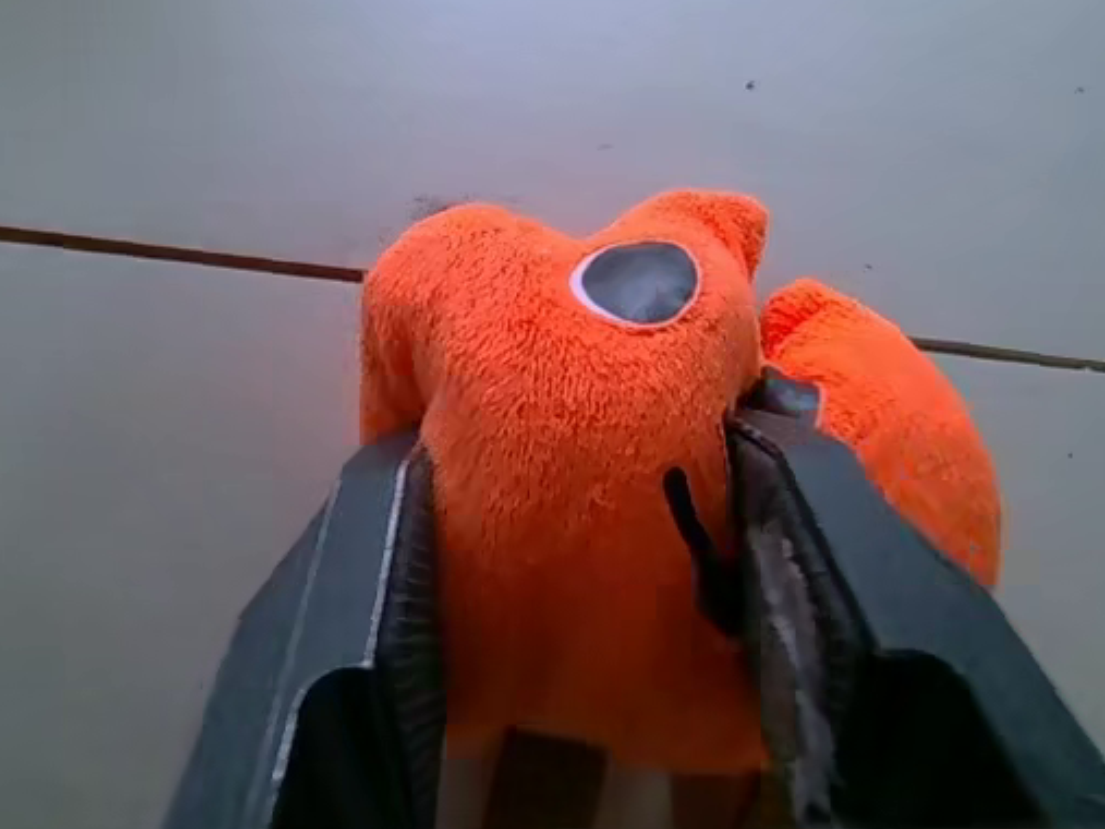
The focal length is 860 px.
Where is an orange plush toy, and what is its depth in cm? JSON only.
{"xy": [561, 369], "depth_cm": 8.5}
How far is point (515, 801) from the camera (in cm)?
9.7
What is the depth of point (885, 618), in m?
0.06
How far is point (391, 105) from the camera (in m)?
0.15
